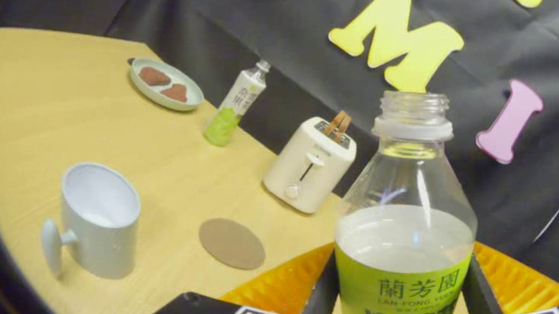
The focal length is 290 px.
How much farther off is the small bottle near [237, 104] than the round brown coaster near [232, 243]? Roughly is fine. approximately 20 cm
For this image, determine the depth of the surface at [478, 129]. Roughly is fine. approximately 70 cm
What is the distance between the camera and the plate near [165, 84]? Roughly is fine. approximately 67 cm
Is the surface at [555, 299] or is the cream toaster near [309, 165] the farther one from the camera? the cream toaster near [309, 165]
Does the surface at [385, 35] fall at a range of less than 30 cm from the camera? (yes/no) no
Judge whether the surface at [193, 43] lies more than 43 cm away from the camera. (yes/no) yes
